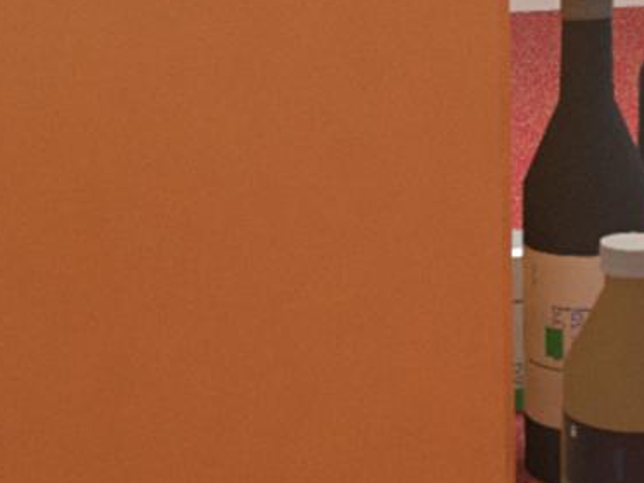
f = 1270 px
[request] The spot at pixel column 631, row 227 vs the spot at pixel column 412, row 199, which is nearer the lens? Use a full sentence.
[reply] Between the spot at pixel column 412, row 199 and the spot at pixel column 631, row 227, the nearer to the camera turns out to be the spot at pixel column 412, row 199.
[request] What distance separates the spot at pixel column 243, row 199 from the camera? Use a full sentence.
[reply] Along the camera's viewing axis, the spot at pixel column 243, row 199 is 23 inches out.
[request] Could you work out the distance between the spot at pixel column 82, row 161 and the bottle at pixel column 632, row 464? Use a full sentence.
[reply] The real-world distance between the spot at pixel column 82, row 161 and the bottle at pixel column 632, row 464 is approximately 11 inches.
